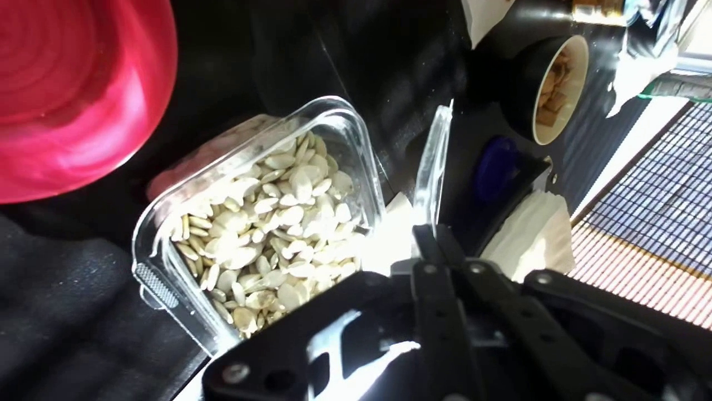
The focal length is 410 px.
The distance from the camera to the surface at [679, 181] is 145.6 cm.
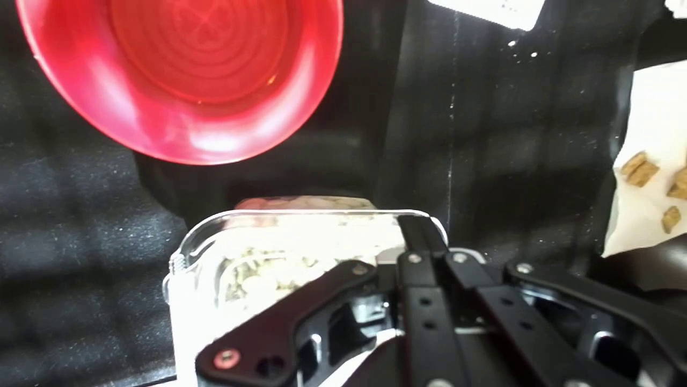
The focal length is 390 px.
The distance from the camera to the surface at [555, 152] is 28.9 cm.
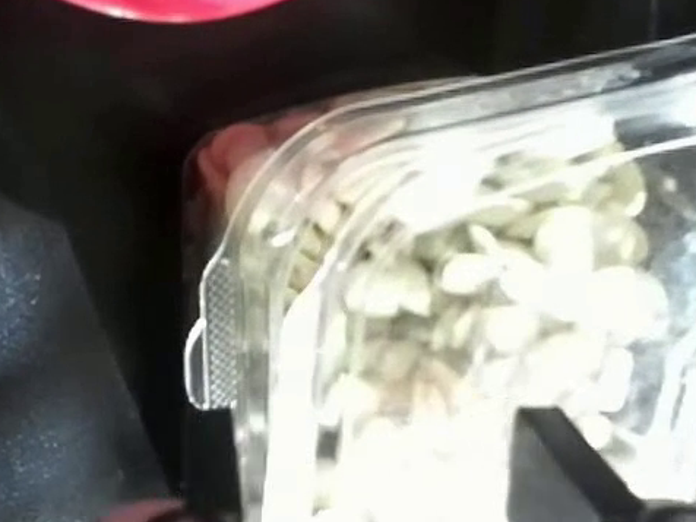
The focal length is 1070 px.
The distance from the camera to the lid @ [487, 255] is 24.8 cm.
